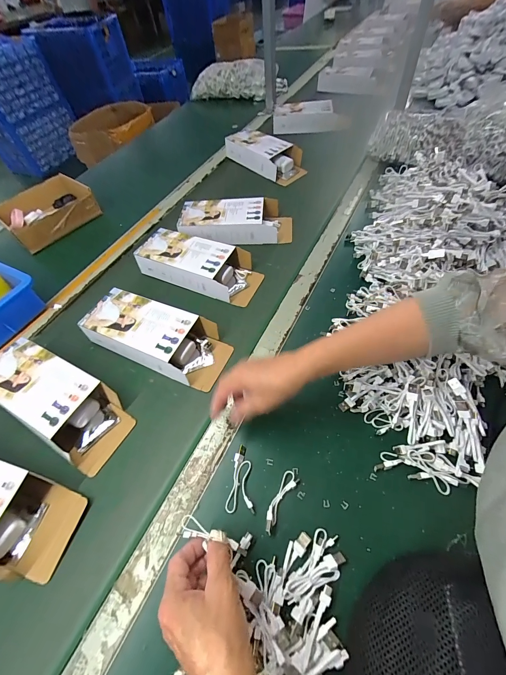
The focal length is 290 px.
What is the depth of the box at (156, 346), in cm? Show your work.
Endpoints: (94, 307), (225, 367)
Real span ≈ 25.2 cm
Span in the image = sqrt((225 - 94)^2 + (367 - 307)^2) = 144 px
Distance = focal length * real span / span in the image = 290 * 25.2 / 144 = 50.8 cm
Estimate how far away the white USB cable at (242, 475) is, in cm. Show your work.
Endpoints: (244, 446), (246, 507)
Real span ≈ 8.0 cm
Span in the image = sqrt((246 - 244)^2 + (507 - 446)^2) = 61 px
Distance = focal length * real span / span in the image = 290 * 8.0 / 61 = 38.0 cm
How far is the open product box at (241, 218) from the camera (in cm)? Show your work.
Endpoints: (177, 221), (292, 221)
Real span ≈ 26.5 cm
Span in the image = 292 - 177 = 115 px
Distance = focal length * real span / span in the image = 290 * 26.5 / 115 = 66.8 cm
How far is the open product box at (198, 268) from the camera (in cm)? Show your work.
Endpoints: (141, 245), (260, 285)
Real span ≈ 25.9 cm
Span in the image = sqrt((260 - 141)^2 + (285 - 245)^2) = 126 px
Distance = focal length * real span / span in the image = 290 * 25.9 / 126 = 59.6 cm
